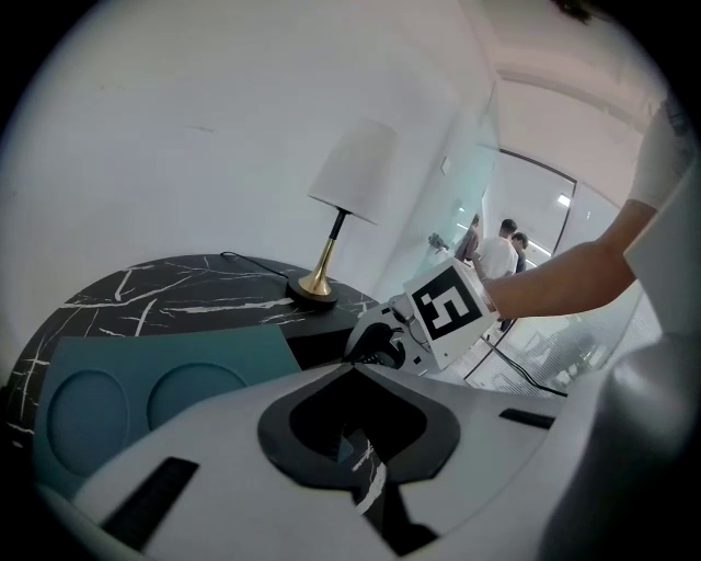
Q: How far away does the spot at (x=221, y=264) sit from the point where this was shot?
A: 341 millimeters
Q: Are the camera and the spot at (x=286, y=348) separated by more than 66 millimeters? Yes or no?
A: yes
Q: Compute the depth of the spot at (x=344, y=213) in camera coordinates.
A: 319 millimeters
Q: As seen in the photo, which lies farther from the camera: the spot at (x=324, y=217) or the spot at (x=317, y=301)?
A: the spot at (x=324, y=217)
Q: What's the depth to the spot at (x=343, y=302)?
A: 427 millimeters
Q: Can you estimate how far the spot at (x=286, y=348) is from the spot at (x=324, y=217)?
A: 466 millimeters
